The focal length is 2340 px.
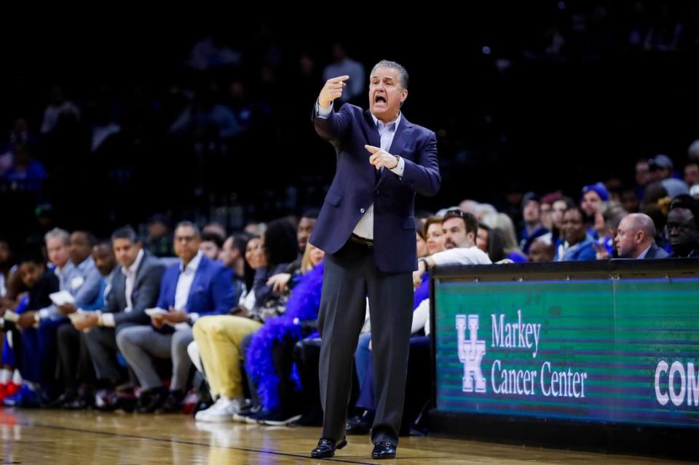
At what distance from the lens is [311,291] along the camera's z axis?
17266mm

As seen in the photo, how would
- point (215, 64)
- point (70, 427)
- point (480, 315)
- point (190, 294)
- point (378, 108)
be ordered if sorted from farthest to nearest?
point (215, 64) > point (190, 294) > point (70, 427) > point (480, 315) > point (378, 108)

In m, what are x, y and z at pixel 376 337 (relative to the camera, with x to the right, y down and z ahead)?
(0.14, 0.54, 11.98)

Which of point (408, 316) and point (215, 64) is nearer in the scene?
point (408, 316)

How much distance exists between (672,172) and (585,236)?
3.53m

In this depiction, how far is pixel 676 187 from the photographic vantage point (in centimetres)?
1961

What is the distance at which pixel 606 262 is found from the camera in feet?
41.6

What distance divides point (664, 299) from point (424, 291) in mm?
4183

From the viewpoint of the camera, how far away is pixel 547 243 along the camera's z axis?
1906 cm

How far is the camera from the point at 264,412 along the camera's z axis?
1730cm

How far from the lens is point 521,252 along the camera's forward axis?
19.2 meters

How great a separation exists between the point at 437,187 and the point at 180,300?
9.19m

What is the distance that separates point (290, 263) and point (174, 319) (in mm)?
1363

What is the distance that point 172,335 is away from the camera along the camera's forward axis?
2025 centimetres

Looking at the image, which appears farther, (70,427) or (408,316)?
(70,427)

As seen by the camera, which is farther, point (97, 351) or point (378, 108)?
point (97, 351)

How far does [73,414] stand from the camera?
798 inches

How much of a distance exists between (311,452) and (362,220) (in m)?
1.41

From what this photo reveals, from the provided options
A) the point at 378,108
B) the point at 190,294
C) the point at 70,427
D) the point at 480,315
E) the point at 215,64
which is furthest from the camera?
the point at 215,64

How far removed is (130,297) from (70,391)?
1350 mm

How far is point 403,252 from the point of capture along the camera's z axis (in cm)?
1180

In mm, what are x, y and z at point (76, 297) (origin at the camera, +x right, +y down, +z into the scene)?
(-2632, 631, 22500)

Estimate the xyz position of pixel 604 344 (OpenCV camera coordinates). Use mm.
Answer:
(1389, 610, 12719)
